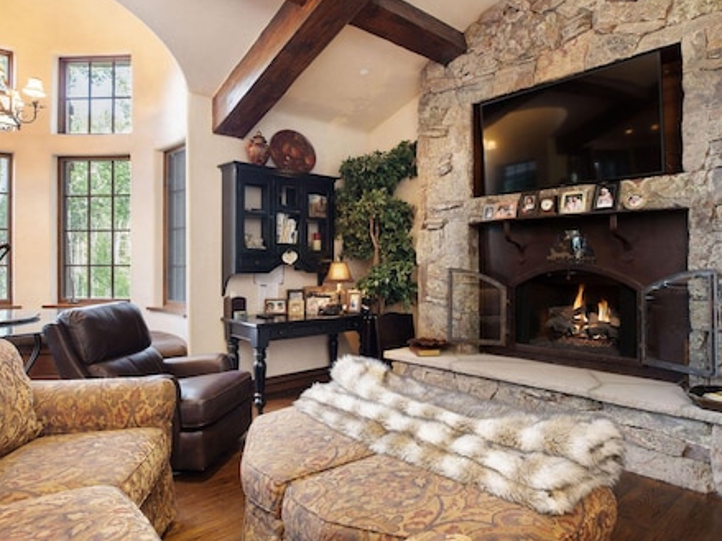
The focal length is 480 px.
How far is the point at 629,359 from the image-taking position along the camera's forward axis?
320 cm

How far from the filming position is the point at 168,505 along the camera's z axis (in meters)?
2.04

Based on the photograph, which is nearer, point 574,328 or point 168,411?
point 168,411

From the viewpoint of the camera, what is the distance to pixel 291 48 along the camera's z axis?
11.1 feet

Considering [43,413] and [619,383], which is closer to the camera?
[43,413]

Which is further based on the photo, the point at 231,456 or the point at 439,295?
the point at 439,295

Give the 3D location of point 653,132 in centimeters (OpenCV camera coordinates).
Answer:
(180, -85, 299)

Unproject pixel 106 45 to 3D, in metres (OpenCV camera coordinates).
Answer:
(-2.72, -2.40, 5.18)

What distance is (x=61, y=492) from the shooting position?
143 cm

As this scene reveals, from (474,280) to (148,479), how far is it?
291 centimetres

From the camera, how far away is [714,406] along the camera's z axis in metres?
2.39

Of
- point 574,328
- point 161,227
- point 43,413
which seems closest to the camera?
point 43,413

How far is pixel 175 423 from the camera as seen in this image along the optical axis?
2.28 m

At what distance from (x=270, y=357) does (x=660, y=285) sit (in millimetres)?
3042

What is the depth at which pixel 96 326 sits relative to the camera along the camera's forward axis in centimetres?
261

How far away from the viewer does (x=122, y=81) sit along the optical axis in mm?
5242

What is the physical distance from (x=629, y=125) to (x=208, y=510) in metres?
3.28

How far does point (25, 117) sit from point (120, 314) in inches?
140

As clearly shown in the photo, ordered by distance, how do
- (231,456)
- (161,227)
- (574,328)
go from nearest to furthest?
(231,456) → (574,328) → (161,227)

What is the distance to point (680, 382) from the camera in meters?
2.93

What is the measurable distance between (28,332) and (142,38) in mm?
3503

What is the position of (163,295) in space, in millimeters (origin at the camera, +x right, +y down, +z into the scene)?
(-2006, 252, 4899)

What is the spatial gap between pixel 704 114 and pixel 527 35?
142 centimetres
